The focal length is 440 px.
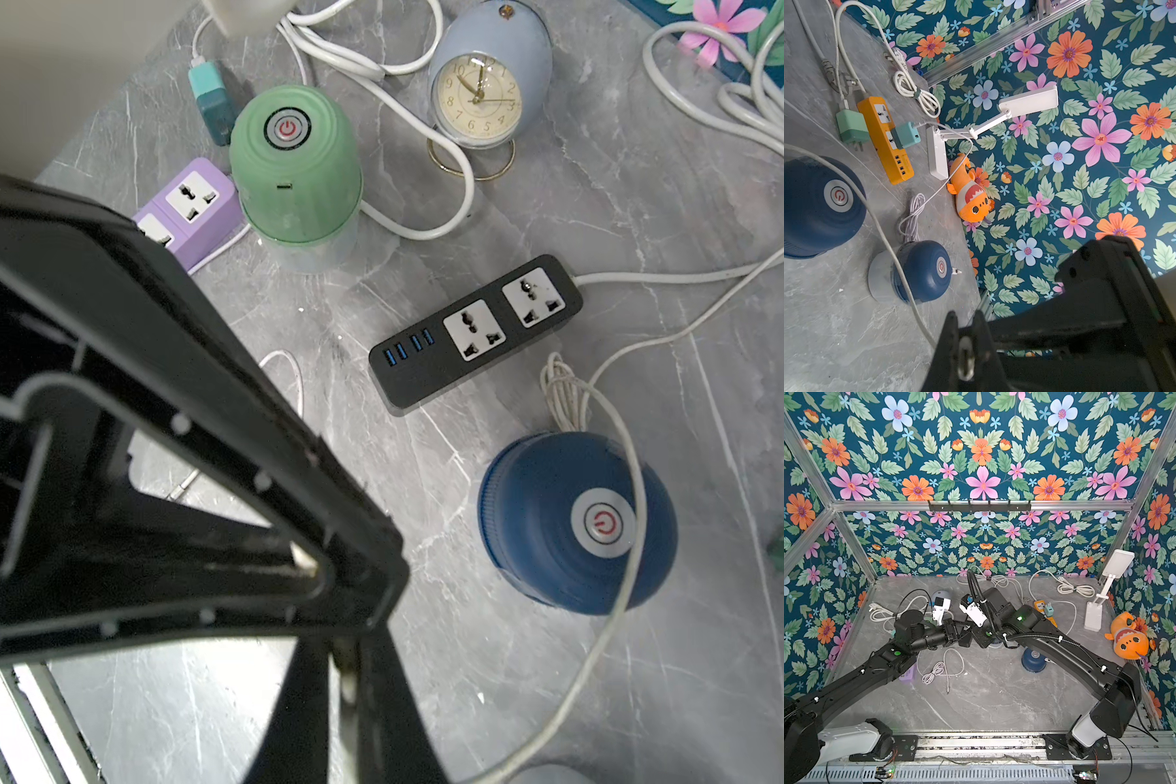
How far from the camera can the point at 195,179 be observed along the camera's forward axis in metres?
0.34

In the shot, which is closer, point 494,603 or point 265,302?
point 494,603

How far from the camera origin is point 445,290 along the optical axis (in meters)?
0.37

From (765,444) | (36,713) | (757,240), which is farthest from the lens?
(757,240)

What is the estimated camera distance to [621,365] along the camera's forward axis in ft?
1.19

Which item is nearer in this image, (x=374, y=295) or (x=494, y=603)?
(x=494, y=603)

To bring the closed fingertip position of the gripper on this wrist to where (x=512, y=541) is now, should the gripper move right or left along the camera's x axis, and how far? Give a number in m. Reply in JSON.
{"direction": "right", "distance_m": 0.069}

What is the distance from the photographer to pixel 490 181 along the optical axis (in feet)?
1.28

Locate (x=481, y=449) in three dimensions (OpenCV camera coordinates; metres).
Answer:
(0.065, 0.040, 0.343)

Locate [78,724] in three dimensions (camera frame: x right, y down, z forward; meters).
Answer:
(-0.219, 0.217, 0.283)

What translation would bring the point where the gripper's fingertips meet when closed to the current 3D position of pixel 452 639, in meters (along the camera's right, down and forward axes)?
(0.052, 0.109, 0.219)

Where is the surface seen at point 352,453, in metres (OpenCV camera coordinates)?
(-0.032, 0.043, 0.335)

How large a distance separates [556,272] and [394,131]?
188 mm

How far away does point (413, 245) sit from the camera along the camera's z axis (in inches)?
14.77

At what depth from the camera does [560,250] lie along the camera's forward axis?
381 millimetres

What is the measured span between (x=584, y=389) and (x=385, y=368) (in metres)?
0.15

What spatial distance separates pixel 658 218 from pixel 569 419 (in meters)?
0.18

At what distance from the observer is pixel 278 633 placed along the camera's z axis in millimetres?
75

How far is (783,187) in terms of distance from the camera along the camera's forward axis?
1.322ft

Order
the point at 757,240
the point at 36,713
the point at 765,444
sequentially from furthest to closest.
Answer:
1. the point at 757,240
2. the point at 765,444
3. the point at 36,713

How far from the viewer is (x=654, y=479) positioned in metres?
0.23

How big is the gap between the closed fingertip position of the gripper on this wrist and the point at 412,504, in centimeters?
23.8

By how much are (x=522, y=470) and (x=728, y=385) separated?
0.23m

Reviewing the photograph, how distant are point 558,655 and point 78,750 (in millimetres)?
334

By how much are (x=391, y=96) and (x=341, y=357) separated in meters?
0.24

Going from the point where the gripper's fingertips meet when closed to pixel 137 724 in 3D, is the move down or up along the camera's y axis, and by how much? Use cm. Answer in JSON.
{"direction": "down", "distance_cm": 16.7}

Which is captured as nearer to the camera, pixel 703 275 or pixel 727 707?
pixel 727 707
